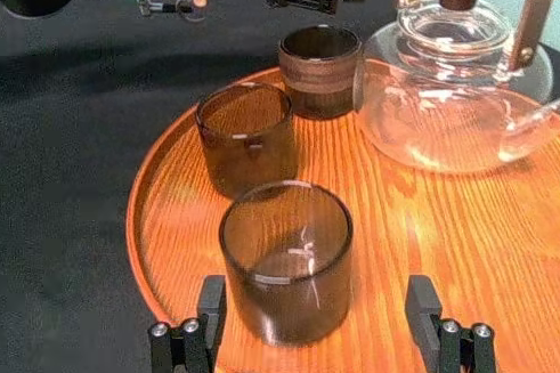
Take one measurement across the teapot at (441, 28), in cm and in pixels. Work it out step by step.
Real span ≈ 13.2 cm
Opposite edges: (365, 48), (550, 1)
Apparent span = √((550 - 365)² + (48 - 1)²) = 191 px
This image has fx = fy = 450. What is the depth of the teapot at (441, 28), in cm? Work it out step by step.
Distance from the camera = focal length × real span / apparent span = 450 × 13.2 / 191 = 31.1 cm
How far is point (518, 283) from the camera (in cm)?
25.3
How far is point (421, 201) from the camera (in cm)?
30.9
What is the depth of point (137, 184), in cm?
32.4
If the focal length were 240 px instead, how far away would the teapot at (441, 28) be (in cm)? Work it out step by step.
Distance from the camera = focal length × real span / apparent span = 240 × 13.2 / 191 = 16.6 cm
